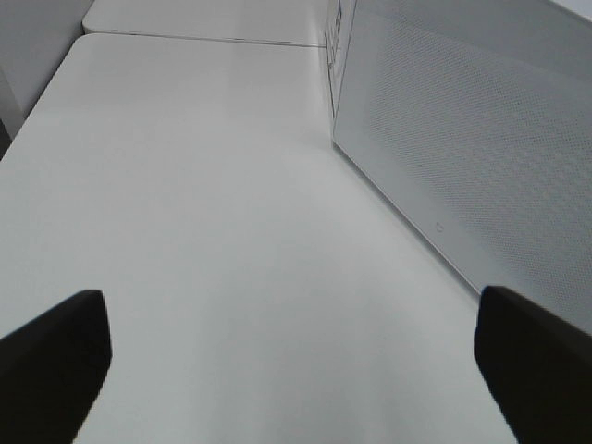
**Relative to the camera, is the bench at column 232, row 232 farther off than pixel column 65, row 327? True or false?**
true

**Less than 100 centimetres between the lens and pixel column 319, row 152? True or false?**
true

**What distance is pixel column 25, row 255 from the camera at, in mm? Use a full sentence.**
Measured from the camera, pixel column 25, row 255 is 378 millimetres away.

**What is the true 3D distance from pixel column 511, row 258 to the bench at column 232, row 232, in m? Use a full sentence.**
The bench at column 232, row 232 lies at a distance from pixel column 511, row 258 of about 0.224 metres.

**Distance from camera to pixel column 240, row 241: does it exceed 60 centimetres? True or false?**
false

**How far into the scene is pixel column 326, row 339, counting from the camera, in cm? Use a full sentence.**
Pixel column 326, row 339 has a depth from the camera of 34.2 centimetres.

